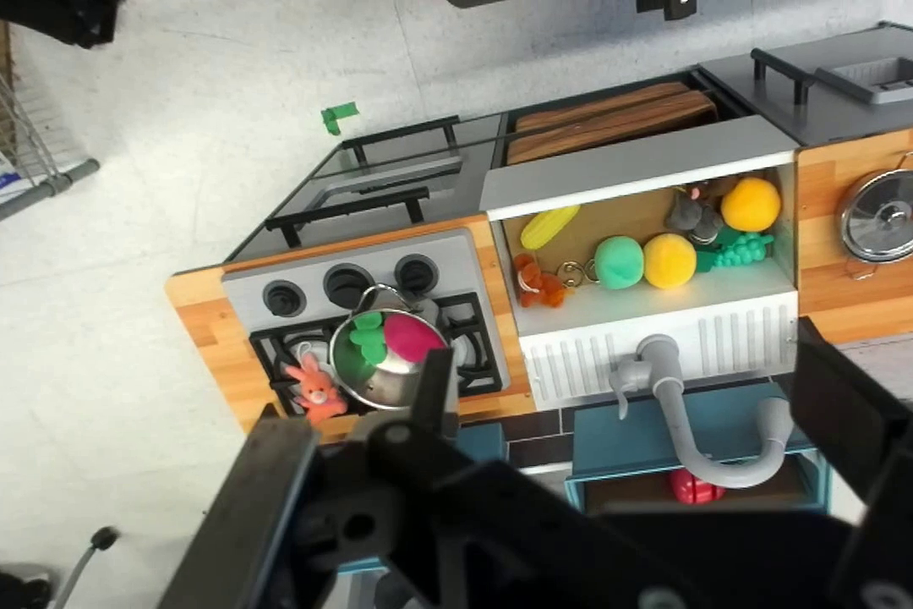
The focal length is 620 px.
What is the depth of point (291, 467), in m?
0.101
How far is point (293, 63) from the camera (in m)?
1.160
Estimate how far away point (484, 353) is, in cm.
75.3
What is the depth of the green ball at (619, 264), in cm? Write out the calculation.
Physical size ≈ 6.6 cm
Edge pixels: (619, 236), (619, 288)
Size in the image = 288 − 236 = 52 px
Depth = focal length × physical size / size in the image = 620 × 6.6 / 52 = 78.7 cm
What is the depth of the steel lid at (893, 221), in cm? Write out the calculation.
Physical size ≈ 9.4 cm
Edge pixels: (893, 171), (893, 261)
Size in the image = 261 − 171 = 90 px
Depth = focal length × physical size / size in the image = 620 × 9.4 / 90 = 64.8 cm
